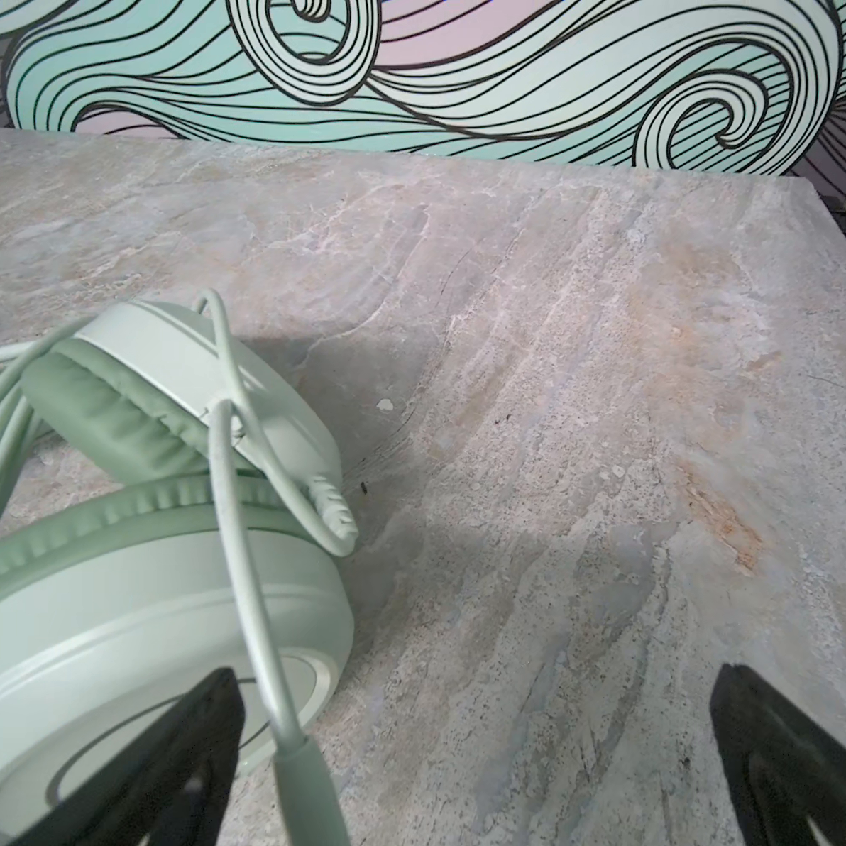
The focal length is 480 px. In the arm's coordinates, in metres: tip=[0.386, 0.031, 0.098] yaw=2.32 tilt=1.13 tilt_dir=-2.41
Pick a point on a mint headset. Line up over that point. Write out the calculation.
Mint headset: at (62, 628)
Where the gripper would land: (458, 746)
Error right in the picture ≈ -0.085 m
Error up in the picture ≈ 0.010 m
Picture right, in the arm's axes = (cos(yaw), sin(yaw)) = (cos(2.32), sin(2.32)) = (-0.681, 0.732)
Picture up, in the arm's axes = (-sin(yaw), cos(yaw)) = (-0.732, -0.681)
Move = error right × picture right + error up × picture up = -0.085 × (-0.681, 0.732) + 0.010 × (-0.732, -0.681) = (0.051, -0.069) m
Target = tip + move = (0.386, 0.031) + (0.051, -0.069) = (0.437, -0.038) m
Distance to move = √(0.051² + (-0.069)²) = 0.086 m
Already lined up (within 0.02 m)? 0.086 ≥ 0.02, so no
